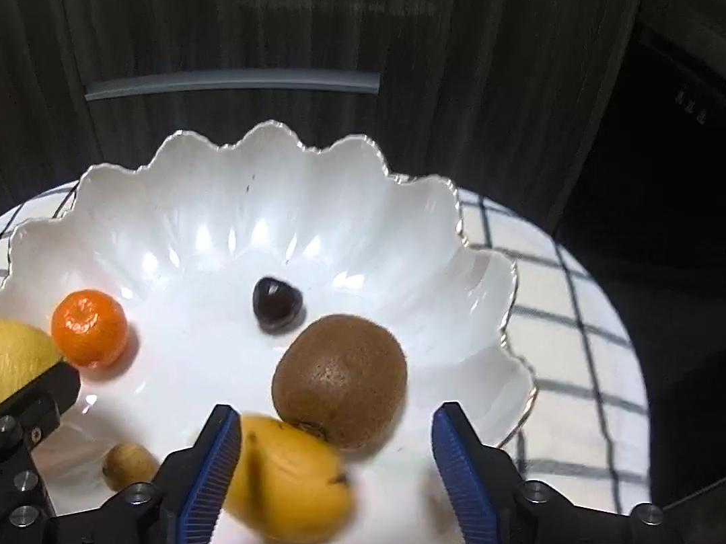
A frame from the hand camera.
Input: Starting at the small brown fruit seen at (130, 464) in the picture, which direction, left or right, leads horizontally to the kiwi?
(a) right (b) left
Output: (a)
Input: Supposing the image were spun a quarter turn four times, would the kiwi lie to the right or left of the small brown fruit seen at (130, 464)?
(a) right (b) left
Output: (a)
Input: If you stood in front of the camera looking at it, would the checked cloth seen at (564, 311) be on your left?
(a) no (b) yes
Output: (b)
